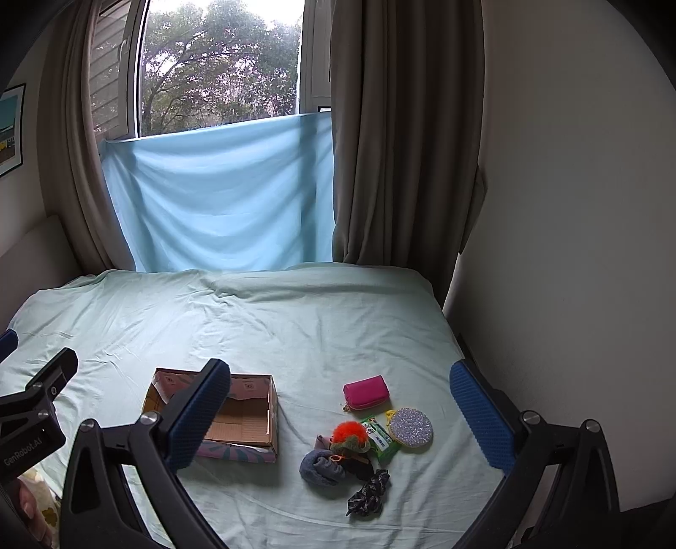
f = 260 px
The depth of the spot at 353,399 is 0.55 m.
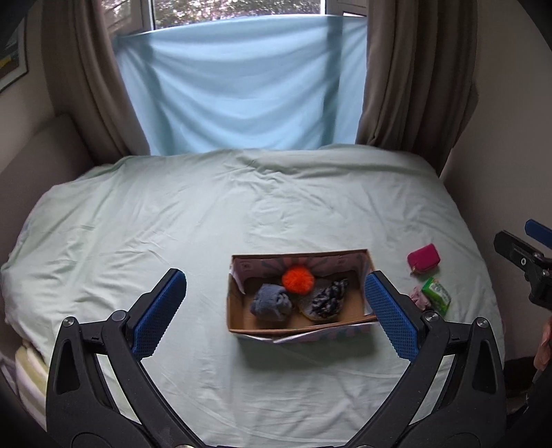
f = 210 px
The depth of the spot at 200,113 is 0.97 m.
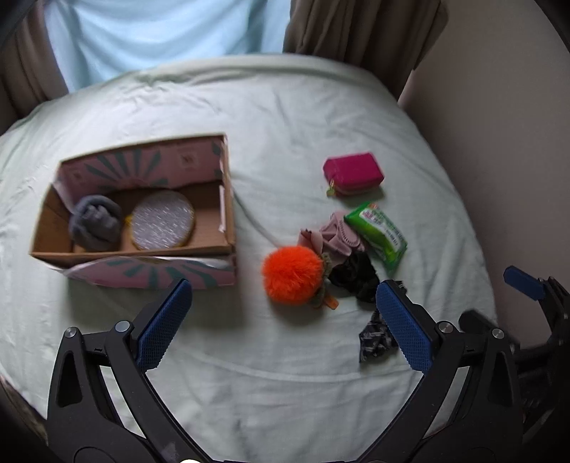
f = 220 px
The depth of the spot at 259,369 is 0.22 m.
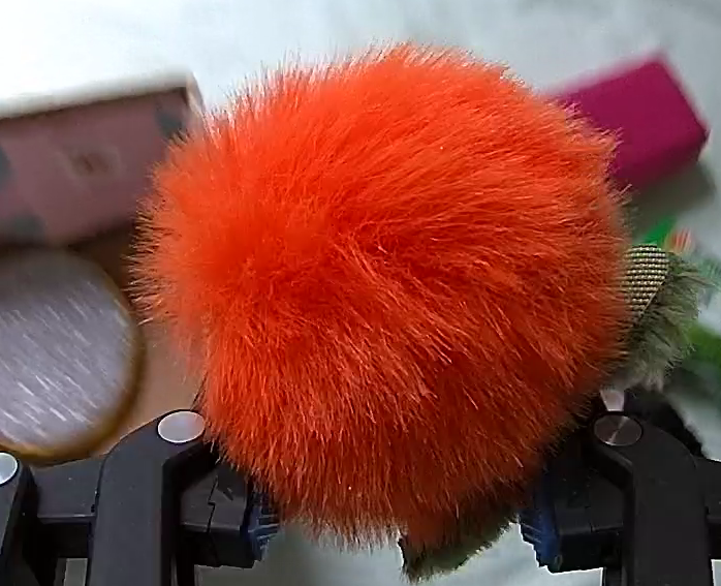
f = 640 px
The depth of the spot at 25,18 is 0.39 m.
